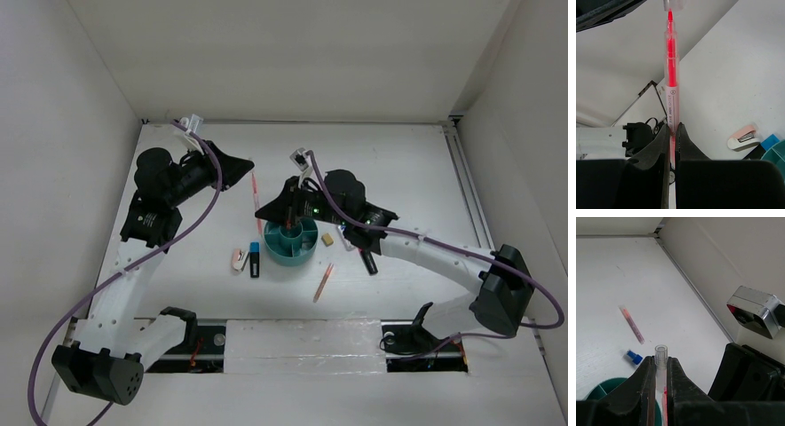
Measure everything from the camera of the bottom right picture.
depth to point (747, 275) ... 82.6 centimetres
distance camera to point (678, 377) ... 10.3 centimetres
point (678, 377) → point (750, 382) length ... 11.7 centimetres
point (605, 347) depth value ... 52.5 centimetres
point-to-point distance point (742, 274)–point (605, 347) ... 55.6 centimetres
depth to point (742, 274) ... 83.6 centimetres
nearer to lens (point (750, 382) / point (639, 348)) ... point (750, 382)
